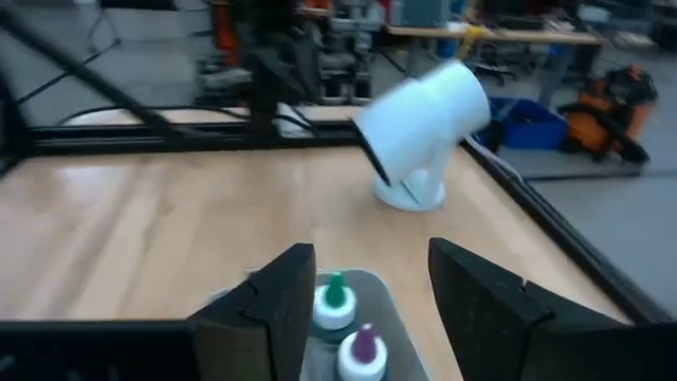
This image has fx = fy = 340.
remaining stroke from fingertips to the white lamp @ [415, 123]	0.303 metres
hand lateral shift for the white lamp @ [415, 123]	0.076 metres to the right
